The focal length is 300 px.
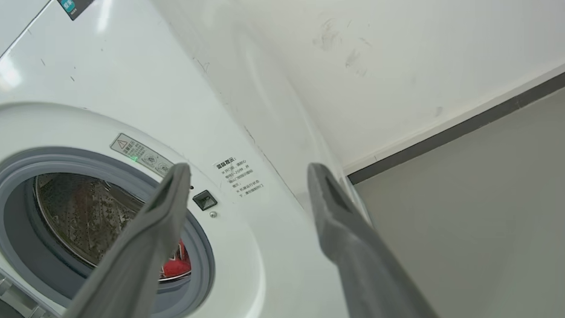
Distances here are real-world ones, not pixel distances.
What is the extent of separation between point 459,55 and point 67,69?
888mm

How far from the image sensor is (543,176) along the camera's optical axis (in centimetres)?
69.8

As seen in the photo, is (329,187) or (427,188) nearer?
(329,187)

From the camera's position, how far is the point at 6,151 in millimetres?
316

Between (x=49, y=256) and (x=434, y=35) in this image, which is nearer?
(x=49, y=256)

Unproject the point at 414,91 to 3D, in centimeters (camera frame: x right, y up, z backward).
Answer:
(36.4, 18.8, -87.5)

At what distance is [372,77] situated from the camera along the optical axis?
33.91 inches

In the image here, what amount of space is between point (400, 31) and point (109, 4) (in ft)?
2.466

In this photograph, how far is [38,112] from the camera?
0.288 metres

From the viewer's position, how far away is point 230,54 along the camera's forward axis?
0.367 metres

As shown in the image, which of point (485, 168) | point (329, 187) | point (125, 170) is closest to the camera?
point (329, 187)

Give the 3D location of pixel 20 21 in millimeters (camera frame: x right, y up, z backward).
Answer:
(-234, 124, -234)

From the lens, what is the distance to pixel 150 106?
26.9cm

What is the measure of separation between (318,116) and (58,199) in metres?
0.700

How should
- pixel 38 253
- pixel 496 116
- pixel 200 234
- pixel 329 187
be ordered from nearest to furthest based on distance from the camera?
pixel 329 187
pixel 200 234
pixel 38 253
pixel 496 116

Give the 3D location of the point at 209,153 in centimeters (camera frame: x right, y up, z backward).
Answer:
(-7.3, 0.6, -29.4)

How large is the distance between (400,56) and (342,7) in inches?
7.93

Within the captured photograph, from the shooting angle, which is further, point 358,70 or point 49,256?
point 358,70

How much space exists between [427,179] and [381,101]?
0.822ft

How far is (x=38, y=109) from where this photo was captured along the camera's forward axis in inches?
11.21

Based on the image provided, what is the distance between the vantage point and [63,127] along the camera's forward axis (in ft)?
0.981

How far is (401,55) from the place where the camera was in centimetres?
82.8

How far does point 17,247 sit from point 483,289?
0.803m
